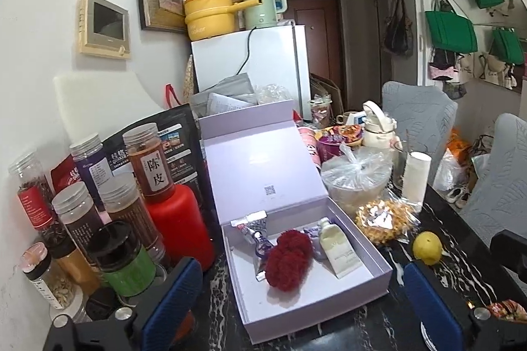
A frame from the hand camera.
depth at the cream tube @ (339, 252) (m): 0.413
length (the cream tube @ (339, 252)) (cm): 10.1
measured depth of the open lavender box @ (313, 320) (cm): 32.6
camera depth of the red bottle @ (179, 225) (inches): 14.5
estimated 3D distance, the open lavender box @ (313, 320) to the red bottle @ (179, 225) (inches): 9.9
